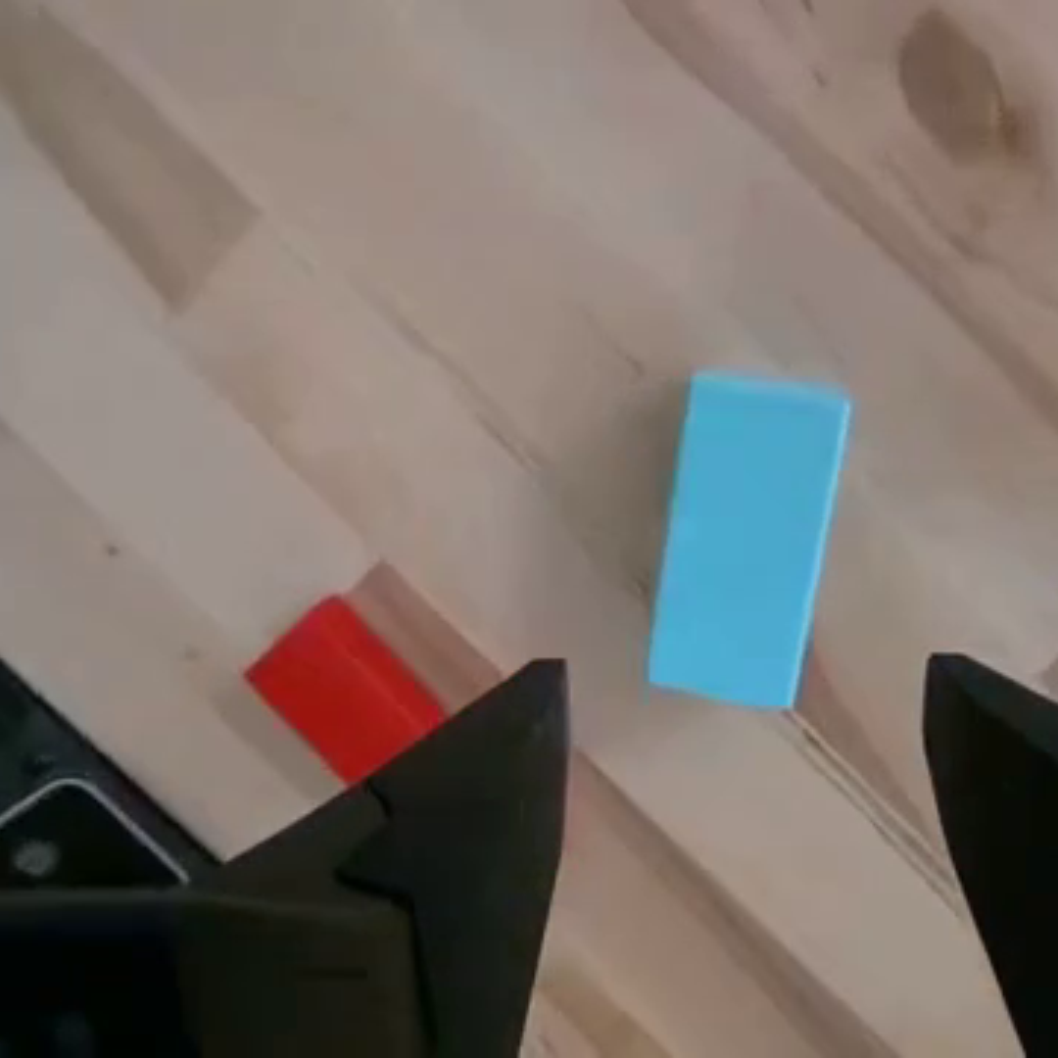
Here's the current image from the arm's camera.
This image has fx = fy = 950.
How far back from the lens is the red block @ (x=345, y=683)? It's roughly 8.4in from the lens.
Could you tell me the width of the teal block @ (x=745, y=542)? About 1.2in.
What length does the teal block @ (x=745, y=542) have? around 2.5in
